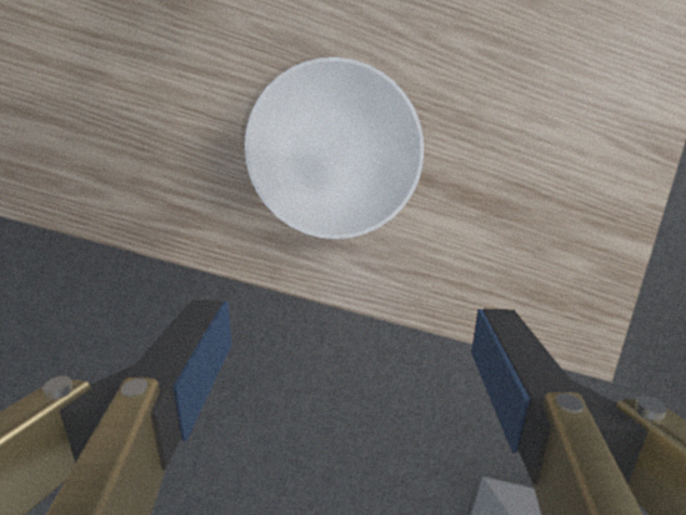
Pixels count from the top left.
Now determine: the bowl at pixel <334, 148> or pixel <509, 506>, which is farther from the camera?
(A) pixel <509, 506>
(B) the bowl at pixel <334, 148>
A
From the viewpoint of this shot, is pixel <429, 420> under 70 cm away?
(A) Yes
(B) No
B
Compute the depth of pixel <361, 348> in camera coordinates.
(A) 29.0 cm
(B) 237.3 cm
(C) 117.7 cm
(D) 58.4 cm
C
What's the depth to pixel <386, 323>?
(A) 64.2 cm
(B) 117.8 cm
B
